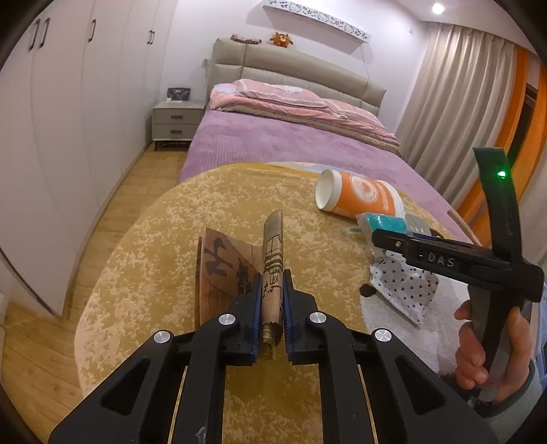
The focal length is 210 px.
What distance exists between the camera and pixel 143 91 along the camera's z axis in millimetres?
1214

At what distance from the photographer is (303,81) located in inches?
65.41

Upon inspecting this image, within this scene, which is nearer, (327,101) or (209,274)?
(209,274)

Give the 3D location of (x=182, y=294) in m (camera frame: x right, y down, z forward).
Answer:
(-0.071, 0.053, 0.146)

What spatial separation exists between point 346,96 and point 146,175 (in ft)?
6.724

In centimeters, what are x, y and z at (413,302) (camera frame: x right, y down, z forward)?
(15.4, 8.4, 18.3)

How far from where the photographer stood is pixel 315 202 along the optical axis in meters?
0.274

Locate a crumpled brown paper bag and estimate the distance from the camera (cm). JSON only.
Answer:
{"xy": [239, 273], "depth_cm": 14.0}

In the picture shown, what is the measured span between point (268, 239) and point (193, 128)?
1935 millimetres

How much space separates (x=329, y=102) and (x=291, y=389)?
1.883 metres

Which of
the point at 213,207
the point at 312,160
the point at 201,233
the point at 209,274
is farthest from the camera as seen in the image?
the point at 312,160

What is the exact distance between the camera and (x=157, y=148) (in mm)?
1710

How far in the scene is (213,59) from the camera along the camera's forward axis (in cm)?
141.7

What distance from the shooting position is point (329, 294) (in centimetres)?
17.9

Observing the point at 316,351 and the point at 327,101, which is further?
the point at 327,101

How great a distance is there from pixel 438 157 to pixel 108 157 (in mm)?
2917

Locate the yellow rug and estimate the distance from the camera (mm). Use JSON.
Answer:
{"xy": [154, 239], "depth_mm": 174}

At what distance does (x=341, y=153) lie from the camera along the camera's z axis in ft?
3.640

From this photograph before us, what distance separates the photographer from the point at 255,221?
0.223m
